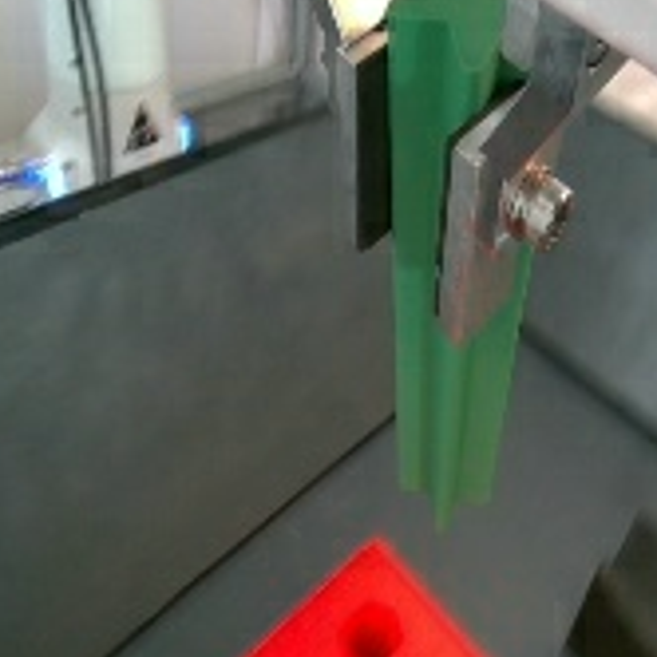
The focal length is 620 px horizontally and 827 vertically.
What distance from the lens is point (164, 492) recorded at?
1.443 feet

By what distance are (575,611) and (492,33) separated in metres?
0.421

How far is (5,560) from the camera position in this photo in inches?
15.10

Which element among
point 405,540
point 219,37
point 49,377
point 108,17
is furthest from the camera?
point 219,37

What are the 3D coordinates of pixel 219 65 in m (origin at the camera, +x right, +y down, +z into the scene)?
(-0.180, -0.331, 1.088)

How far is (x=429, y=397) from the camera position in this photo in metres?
0.174

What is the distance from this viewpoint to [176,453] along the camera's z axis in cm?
44.8

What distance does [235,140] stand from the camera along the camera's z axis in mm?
526

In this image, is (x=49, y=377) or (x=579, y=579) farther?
(x=579, y=579)

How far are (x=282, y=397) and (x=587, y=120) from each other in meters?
0.420

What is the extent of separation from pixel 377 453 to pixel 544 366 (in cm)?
21.0

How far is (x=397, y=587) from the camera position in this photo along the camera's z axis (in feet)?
1.305

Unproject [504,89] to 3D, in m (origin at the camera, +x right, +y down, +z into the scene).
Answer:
(0.034, -0.035, 0.119)

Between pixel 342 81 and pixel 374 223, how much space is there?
0.086ft

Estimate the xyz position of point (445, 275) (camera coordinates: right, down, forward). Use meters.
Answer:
(0.023, -0.008, 0.123)

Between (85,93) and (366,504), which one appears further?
(85,93)

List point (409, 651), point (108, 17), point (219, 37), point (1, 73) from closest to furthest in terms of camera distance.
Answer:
point (409, 651) < point (108, 17) < point (1, 73) < point (219, 37)

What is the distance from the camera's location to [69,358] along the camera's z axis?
419 mm

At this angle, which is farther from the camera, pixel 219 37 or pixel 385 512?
pixel 219 37

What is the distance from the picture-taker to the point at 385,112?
0.132 metres

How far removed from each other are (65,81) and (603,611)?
1.842 ft

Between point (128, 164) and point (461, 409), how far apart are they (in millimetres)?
523

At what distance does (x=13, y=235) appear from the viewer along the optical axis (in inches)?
16.50
